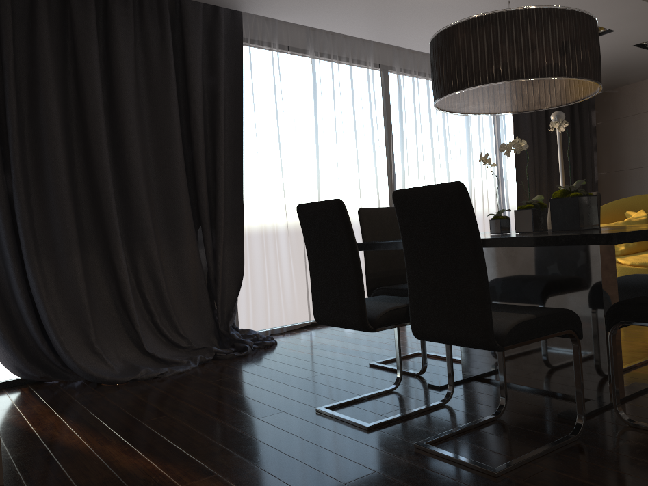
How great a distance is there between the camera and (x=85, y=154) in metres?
4.09

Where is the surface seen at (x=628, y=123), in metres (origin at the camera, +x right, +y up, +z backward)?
(3.99, 1.57, -7.46)

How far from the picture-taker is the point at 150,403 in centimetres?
329

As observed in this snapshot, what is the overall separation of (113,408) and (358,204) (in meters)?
3.07

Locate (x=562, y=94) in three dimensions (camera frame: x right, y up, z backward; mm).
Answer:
(1157, 722, -2796)

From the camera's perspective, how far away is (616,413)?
7.39 feet

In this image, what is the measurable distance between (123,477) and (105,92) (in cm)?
280

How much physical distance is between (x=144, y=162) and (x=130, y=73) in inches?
23.7

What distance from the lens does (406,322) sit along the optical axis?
2.62 m

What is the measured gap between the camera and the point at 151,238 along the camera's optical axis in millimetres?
4305

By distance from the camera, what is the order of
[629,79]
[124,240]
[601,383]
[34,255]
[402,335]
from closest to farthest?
1. [601,383]
2. [34,255]
3. [124,240]
4. [402,335]
5. [629,79]

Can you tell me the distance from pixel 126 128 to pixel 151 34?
0.73 m

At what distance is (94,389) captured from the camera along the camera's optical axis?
147 inches

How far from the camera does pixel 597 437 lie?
84.0 inches

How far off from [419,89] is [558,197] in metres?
4.00

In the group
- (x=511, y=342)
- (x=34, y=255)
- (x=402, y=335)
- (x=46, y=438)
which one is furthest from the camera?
(x=402, y=335)

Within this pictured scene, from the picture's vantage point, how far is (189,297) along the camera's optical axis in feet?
14.9

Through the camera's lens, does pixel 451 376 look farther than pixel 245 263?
No

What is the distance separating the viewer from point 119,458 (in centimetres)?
249

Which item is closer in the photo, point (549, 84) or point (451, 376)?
point (549, 84)

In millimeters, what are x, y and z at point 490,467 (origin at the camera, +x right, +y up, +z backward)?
(545, -742, -1945)

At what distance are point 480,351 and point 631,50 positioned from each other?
444cm

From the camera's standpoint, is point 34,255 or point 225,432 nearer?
point 225,432
